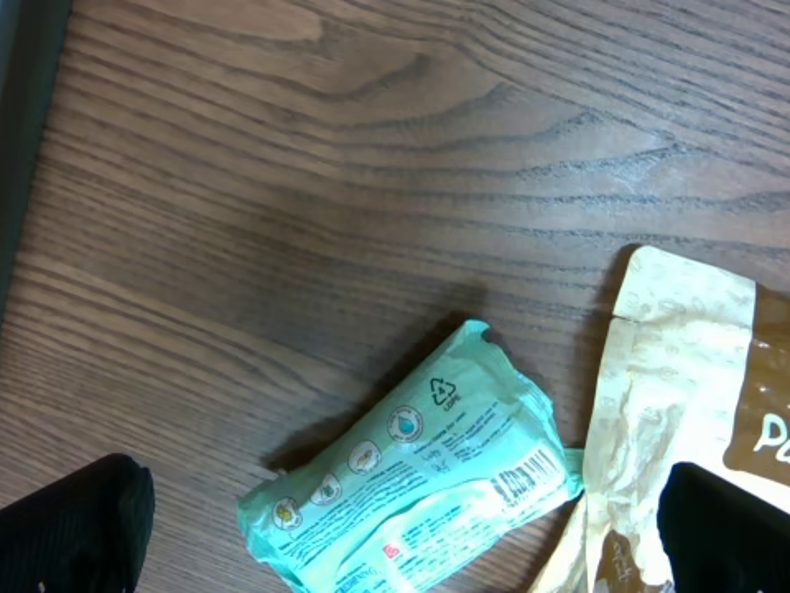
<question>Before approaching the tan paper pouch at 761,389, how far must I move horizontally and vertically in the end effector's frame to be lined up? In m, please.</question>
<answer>0.118 meters right, then 0.029 meters down</answer>
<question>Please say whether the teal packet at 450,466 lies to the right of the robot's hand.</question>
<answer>Yes</answer>
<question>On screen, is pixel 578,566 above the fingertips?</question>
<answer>No</answer>
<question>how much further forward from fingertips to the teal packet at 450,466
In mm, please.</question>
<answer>75 millimeters</answer>
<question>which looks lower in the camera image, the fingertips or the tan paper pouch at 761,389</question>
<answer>The fingertips</answer>
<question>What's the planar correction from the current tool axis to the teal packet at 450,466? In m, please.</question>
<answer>0.019 meters right, then 0.067 meters down</answer>
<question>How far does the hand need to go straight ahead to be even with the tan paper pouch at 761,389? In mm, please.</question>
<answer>70 millimeters</answer>
